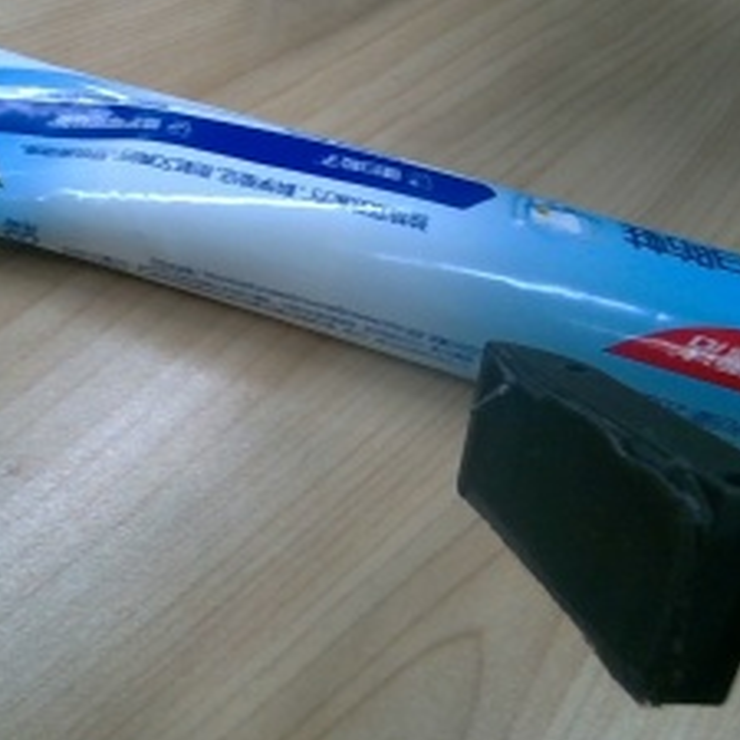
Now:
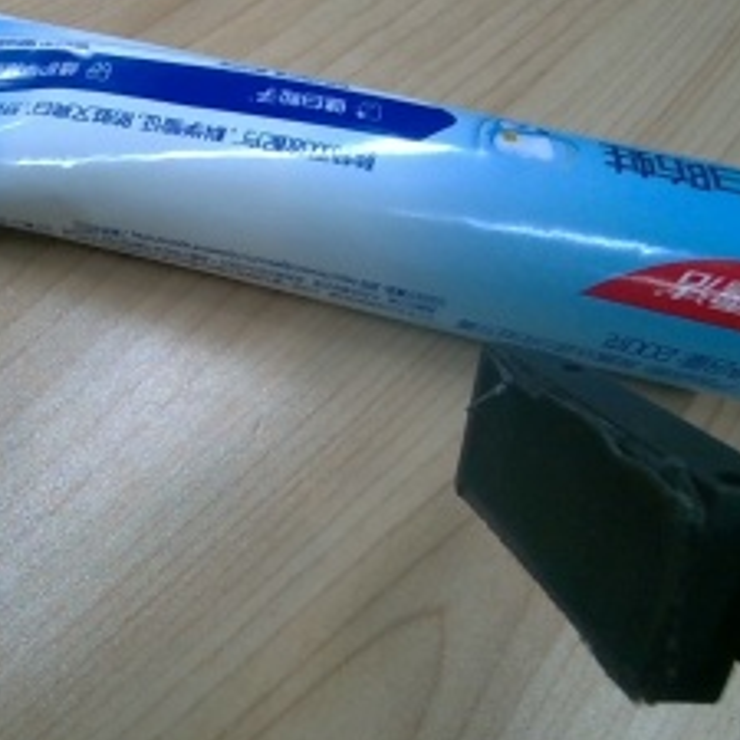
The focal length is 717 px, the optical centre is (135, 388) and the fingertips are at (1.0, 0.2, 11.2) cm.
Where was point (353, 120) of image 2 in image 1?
[407, 187]
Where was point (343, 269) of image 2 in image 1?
[393, 316]
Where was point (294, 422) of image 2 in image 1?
[341, 455]
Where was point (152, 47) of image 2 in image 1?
[221, 111]
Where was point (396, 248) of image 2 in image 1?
[440, 300]
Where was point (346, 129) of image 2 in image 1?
[402, 195]
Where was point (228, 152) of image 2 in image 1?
[297, 203]
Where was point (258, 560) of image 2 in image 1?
[311, 577]
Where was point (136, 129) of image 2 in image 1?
[215, 180]
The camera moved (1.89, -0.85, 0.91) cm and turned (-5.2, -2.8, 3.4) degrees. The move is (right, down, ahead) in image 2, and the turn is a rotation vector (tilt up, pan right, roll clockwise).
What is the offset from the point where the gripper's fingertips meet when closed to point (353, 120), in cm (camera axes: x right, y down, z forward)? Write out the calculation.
Match in image 1: (407, 187)
Lens distortion: small
Corrected for the turn = (407, 187) rotated by (5.2, 2.8, -3.4) degrees = (442, 92)
Shift in x = 442 - 353 = 89 px
Pixels from centre = 442 - 135 = 307 px
Depth = (focal length * move right - pixels from centre * move ahead) / shift = (717 * 1.89 - 307 * 0.91) / 89 = (1355.13 - 279.37) / 89 = 1075.76 / 89 = 12.1 cm
Right of the camera = (x - centre x) * depth / focal length = (353 - 135) * 12.1 / 717 = 3.7 cm
Down from the camera = (y - centre y) * depth / focal length = (120 - 388) * 12.1 / 717 = -4.5 cm
From the fingertips = (right, down, depth) - fingertips = (3.7, -4.5, 12.1) - (1.0, 0.2, 11.2) = (2.7, -4.7, 0.9) cm
Between the fingers? no
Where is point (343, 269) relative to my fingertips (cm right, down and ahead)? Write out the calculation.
Match in image 1: (393, 316)
Lens distortion: small
Corrected for the turn = (393, 316) rotated by (5.2, 2.8, -3.4) degrees = (431, 231)
Shift in x = 431 - 343 = 88 px
Pixels from centre = 431 - 135 = 296 px
Depth = (focal length * move right - pixels from centre * move ahead) / shift = (717 * 1.89 - 296 * 0.91) / 88 = (1355.13 - 269.36) / 88 = 1085.77 / 88 = 12.3 cm
Right of the camera = (x - centre x) * depth / focal length = (343 - 135) * 12.3 / 717 = 3.6 cm
Down from the camera = (y - centre y) * depth / focal length = (269 - 388) * 12.3 / 717 = -2.0 cm
From the fingertips = (right, down, depth) - fingertips = (3.6, -2.0, 12.3) - (1.0, 0.2, 11.2) = (2.6, -2.2, 1.1) cm
Between the fingers? no
